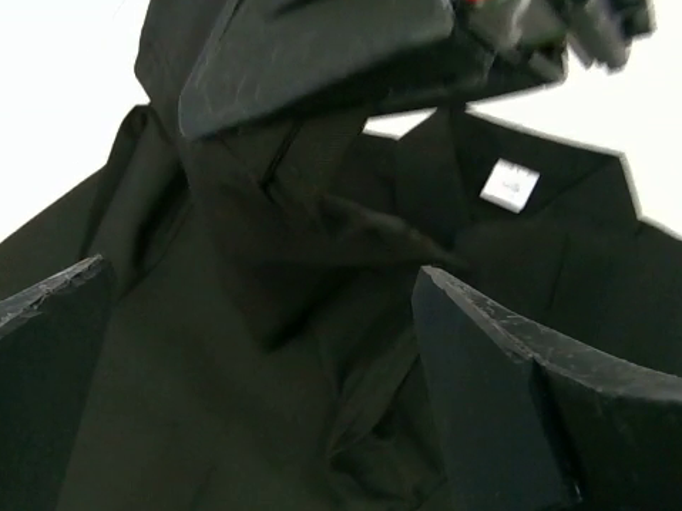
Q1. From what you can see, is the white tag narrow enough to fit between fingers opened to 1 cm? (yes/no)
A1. No

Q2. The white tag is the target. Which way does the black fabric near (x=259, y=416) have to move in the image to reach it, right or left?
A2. Right

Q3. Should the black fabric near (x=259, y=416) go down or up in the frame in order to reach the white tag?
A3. Up

